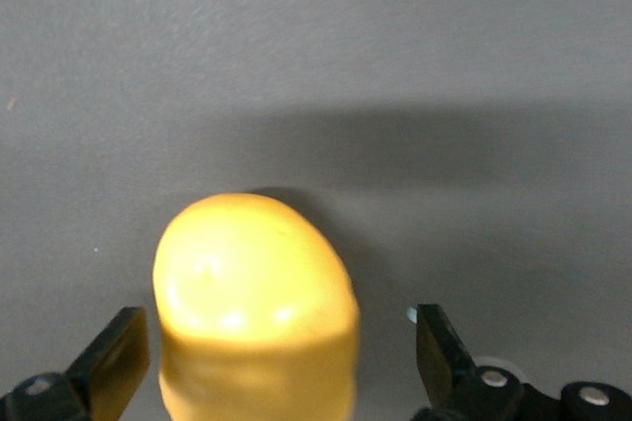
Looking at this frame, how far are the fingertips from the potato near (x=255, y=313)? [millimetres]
42 mm
